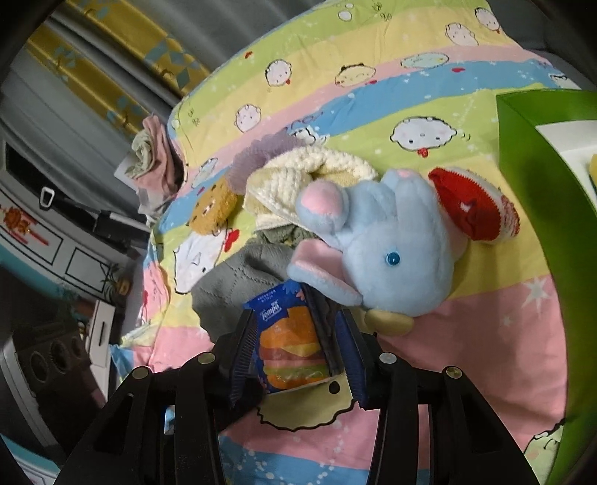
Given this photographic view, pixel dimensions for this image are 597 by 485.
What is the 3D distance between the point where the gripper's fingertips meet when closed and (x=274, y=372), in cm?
4.2

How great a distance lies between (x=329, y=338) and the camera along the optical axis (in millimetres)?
138

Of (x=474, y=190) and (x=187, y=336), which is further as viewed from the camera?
(x=187, y=336)

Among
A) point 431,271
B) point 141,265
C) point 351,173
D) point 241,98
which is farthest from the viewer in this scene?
point 141,265

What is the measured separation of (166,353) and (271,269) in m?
0.247

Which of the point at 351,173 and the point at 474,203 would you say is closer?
the point at 474,203

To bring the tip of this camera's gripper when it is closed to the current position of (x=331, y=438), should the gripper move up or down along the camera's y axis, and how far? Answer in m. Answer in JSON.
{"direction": "down", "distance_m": 0.088}

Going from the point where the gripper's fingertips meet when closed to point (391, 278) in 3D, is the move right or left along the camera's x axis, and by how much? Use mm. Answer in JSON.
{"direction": "right", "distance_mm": 45}

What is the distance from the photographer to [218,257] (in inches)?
12.57

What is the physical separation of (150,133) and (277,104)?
0.442m

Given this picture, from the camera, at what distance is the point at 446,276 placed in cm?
9.5

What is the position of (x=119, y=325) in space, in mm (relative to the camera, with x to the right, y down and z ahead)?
(-1646, 649, 1601)

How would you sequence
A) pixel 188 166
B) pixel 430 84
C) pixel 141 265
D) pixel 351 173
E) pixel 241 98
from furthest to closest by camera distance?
pixel 141 265, pixel 188 166, pixel 241 98, pixel 430 84, pixel 351 173

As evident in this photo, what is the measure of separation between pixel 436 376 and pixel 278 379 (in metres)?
0.097

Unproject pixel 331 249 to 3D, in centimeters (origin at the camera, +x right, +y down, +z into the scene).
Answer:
(2.3, -0.4, 15.3)

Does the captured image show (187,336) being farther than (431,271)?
Yes

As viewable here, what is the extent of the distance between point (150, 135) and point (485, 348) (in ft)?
2.851

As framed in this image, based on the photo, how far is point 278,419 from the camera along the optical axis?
14.3 cm

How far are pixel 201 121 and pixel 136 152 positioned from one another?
29.6 cm

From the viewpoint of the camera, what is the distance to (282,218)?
197 millimetres

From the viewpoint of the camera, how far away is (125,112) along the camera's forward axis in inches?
29.60

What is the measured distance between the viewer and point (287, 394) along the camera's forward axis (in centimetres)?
15.5

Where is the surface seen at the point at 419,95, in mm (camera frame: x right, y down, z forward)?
(169, -221, 227)

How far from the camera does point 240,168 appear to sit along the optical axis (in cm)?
26.3

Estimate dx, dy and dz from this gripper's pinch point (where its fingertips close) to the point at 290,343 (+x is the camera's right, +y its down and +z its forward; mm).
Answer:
(-5, 18, 7)

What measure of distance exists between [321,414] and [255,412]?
62 millimetres

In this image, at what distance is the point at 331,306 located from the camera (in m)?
0.148
